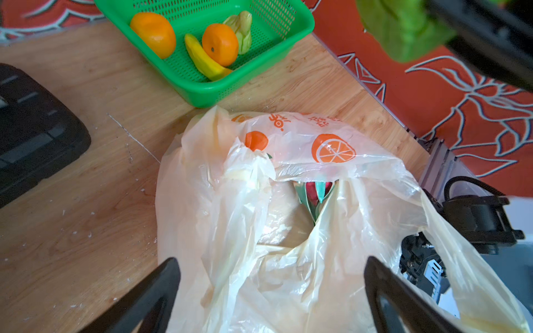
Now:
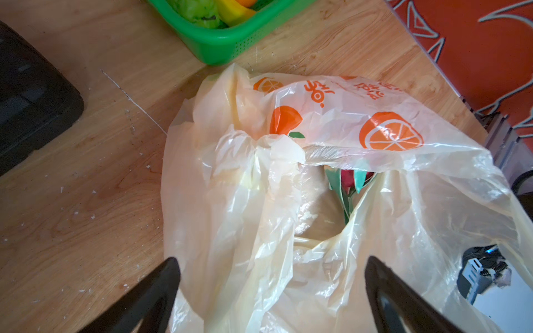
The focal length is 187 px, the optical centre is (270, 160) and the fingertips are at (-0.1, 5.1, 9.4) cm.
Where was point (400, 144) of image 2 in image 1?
[340, 156]
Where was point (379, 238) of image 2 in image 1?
[339, 237]
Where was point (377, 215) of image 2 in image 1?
[336, 219]
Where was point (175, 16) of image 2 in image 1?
[170, 73]
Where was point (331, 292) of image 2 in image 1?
[303, 290]
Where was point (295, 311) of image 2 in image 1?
[274, 313]
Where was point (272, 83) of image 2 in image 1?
[246, 117]
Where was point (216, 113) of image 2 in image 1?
[201, 139]
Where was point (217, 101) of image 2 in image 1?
[202, 132]
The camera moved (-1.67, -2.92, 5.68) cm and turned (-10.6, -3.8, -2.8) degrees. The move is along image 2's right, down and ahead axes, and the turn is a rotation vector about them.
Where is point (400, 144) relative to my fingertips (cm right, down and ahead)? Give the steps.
Same point in image 1: (340, 156)
Lens distortion: small
With the camera's turn undone = (340, 156) rotated by (10.6, 3.8, 2.8) degrees = (357, 124)
Parallax in x = 357 - 400 = -43 px
Pixels from centre = 357 - 270 = 87 px
Depth = (focal length · move right - pixels from centre · move ahead) / parallax = (187 · (-1.67) - 87 · 5.68) / (-43) = (-312.29 - 494.16) / (-43) = -806.45 / (-43) = 18.8 cm
Right of the camera = (x - centre x) · depth / focal length = (400 - 270) · 18.8 / 187 = 13.1 cm
Down from the camera = (y - centre y) · depth / focal length = (144 - 160) · 18.8 / 187 = -1.6 cm
Offset = (right, down, depth) - fingertips = (13.1, -1.6, 18.8) - (-0.1, 5.1, 9.4) = (13.2, -6.7, 9.4) cm
Between the fingers? no
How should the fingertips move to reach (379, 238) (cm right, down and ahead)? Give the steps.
Same point in image 1: (339, 237)
Lens distortion: small
With the camera's turn undone = (339, 237) rotated by (10.6, 3.8, 2.8) degrees = (346, 204)
Parallax in y = 204 - 238 = -34 px
Pixels from centre = 204 - 160 = 44 px
Depth = (focal length · move down - pixels from centre · move ahead) / parallax = (187 · (-2.92) - 44 · 5.68) / (-34) = (-546.04 - 249.92) / (-34) = -795.96 / (-34) = 23.4 cm
Right of the camera ≈ 13.7 cm
Down from the camera ≈ 9.2 cm
Offset = (right, down, depth) - fingertips = (13.7, 9.2, 23.4) - (-0.1, 5.1, 9.4) = (13.8, 4.1, 14.0) cm
Between the fingers? no
